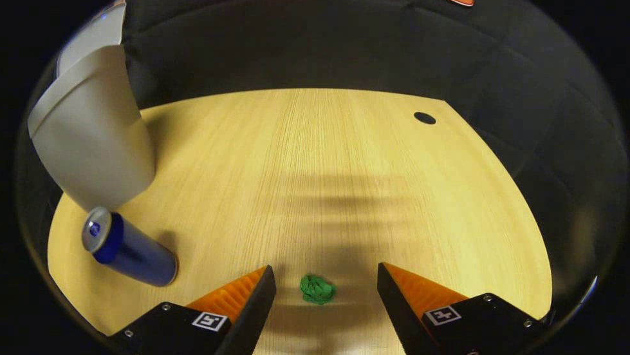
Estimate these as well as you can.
Question: Which has the lower depth value, the point at (170, 207) or the point at (311, 49)?
Answer: the point at (170, 207)

Question: Find the depth of the point at (430, 268).
Answer: 18.4 cm

Question: Judging from the image, how far is the point at (430, 268) from the point at (170, 207)?
Answer: 34.8 cm

Question: Which is farther from the spot the photo was taken from, the point at (147, 190) or the point at (301, 310)?
Answer: the point at (147, 190)

Question: how far apart the point at (301, 310) and the point at (284, 39)
Answer: 55.8 cm

